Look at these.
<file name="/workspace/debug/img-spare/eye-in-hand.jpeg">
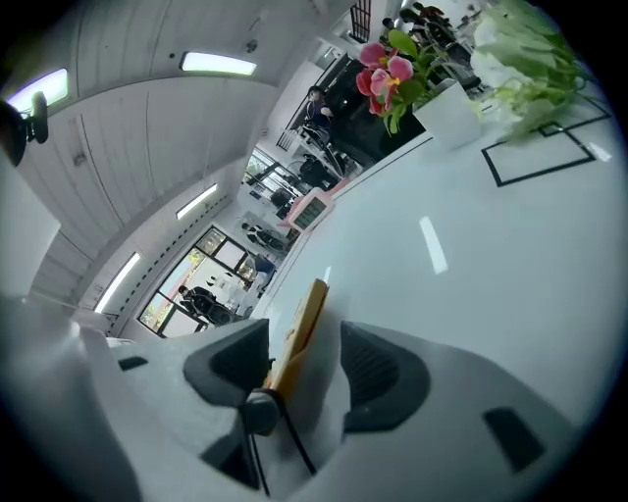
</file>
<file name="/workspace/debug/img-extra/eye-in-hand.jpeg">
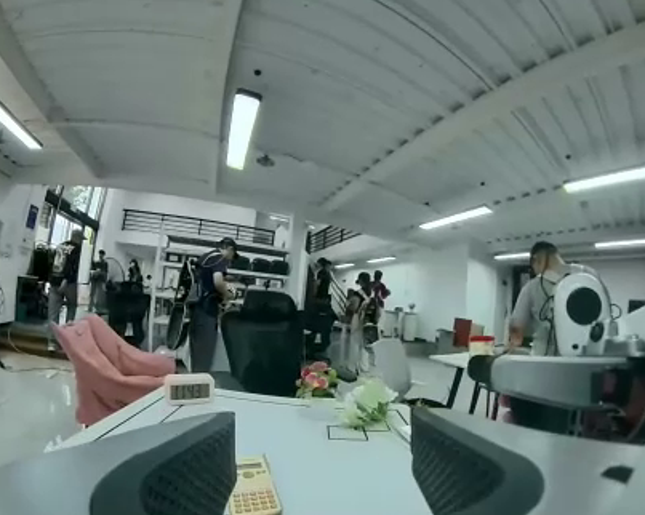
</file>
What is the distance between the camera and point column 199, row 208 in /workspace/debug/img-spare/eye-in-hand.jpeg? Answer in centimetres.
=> The distance from the camera to point column 199, row 208 in /workspace/debug/img-spare/eye-in-hand.jpeg is 343 cm.
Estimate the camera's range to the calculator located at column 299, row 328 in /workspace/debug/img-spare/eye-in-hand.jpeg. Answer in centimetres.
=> The estimated depth of the calculator located at column 299, row 328 in /workspace/debug/img-spare/eye-in-hand.jpeg from the camera is 11 cm.
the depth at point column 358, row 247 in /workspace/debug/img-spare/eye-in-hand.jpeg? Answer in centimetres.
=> The photo places point column 358, row 247 in /workspace/debug/img-spare/eye-in-hand.jpeg at a depth of 19 cm.
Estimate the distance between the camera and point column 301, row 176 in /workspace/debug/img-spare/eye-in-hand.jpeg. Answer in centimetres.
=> The distance between the lens and point column 301, row 176 in /workspace/debug/img-spare/eye-in-hand.jpeg is 269 cm.
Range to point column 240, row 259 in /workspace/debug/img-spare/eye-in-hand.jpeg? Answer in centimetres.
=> The depth of point column 240, row 259 in /workspace/debug/img-spare/eye-in-hand.jpeg is 440 cm.
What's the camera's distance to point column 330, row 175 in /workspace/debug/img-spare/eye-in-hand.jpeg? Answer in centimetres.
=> Point column 330, row 175 in /workspace/debug/img-spare/eye-in-hand.jpeg has a depth from the camera of 267 cm.
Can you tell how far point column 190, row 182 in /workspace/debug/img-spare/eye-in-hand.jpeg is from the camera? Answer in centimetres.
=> The estimated depth of point column 190, row 182 in /workspace/debug/img-spare/eye-in-hand.jpeg from the camera is 234 cm.
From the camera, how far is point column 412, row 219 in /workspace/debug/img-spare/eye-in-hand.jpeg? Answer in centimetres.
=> Along the camera's viewing axis, point column 412, row 219 in /workspace/debug/img-spare/eye-in-hand.jpeg is 13 cm out.
